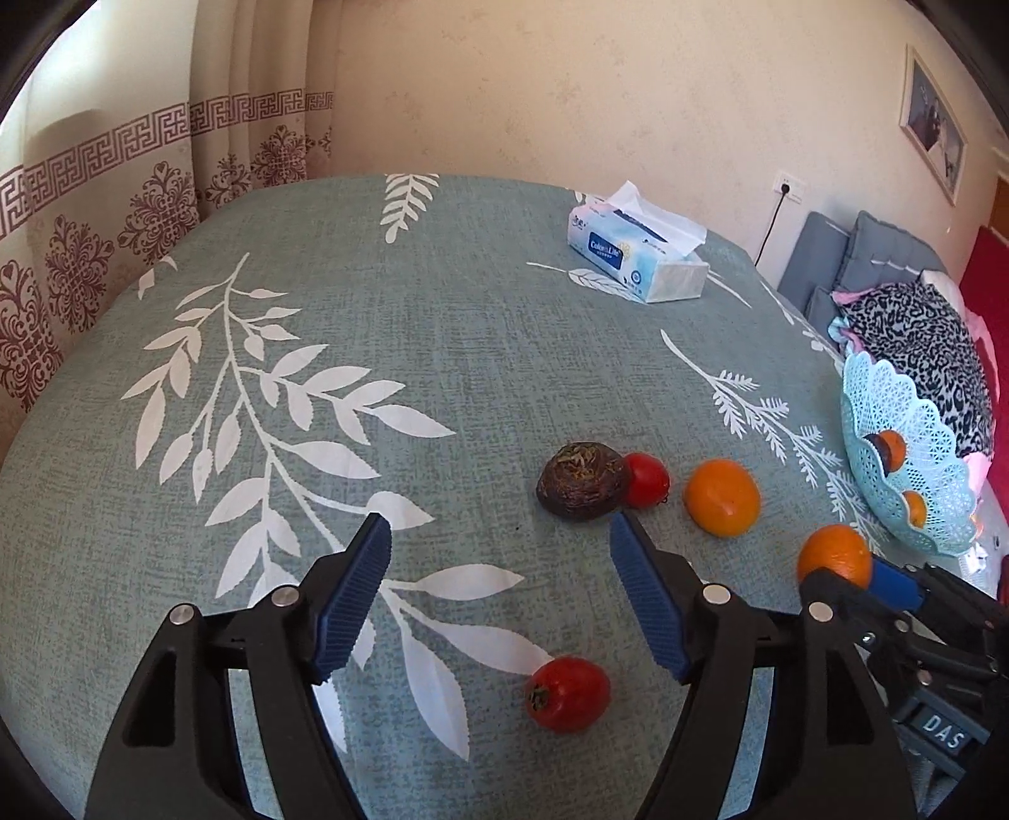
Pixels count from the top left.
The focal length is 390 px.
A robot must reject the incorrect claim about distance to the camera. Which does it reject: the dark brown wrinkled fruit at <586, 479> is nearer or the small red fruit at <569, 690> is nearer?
the dark brown wrinkled fruit is nearer
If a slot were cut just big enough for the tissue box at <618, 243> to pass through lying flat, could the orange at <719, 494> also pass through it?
yes
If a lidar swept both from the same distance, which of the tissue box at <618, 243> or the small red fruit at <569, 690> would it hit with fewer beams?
the small red fruit
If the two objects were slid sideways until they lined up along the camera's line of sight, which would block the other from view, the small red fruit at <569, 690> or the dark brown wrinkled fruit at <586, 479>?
the small red fruit
